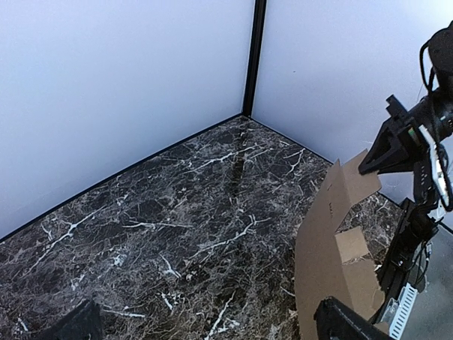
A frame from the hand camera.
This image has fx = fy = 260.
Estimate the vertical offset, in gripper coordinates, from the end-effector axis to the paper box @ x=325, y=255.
16.0 cm down
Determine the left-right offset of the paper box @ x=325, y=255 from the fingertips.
17.8 cm to the right
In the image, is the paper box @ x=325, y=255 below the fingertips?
No
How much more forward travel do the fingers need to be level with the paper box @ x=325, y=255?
About 21.6 cm
